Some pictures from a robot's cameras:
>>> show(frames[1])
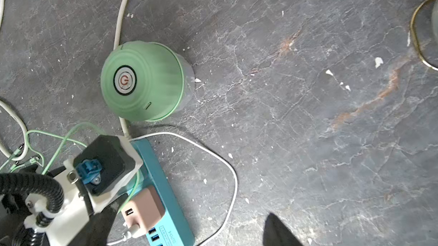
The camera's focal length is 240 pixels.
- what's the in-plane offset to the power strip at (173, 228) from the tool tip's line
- Just 2.1 centimeters to the left and 20.7 centimeters down.
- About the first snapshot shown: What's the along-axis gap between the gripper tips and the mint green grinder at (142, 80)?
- Approximately 15.3 centimeters.
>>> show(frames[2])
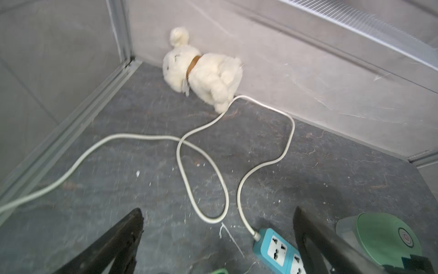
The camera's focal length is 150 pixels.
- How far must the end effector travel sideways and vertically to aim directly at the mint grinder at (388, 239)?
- Move 31.5 centimeters to the right and 20.8 centimeters down.
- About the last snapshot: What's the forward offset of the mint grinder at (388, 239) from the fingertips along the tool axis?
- 10.5 centimeters more.
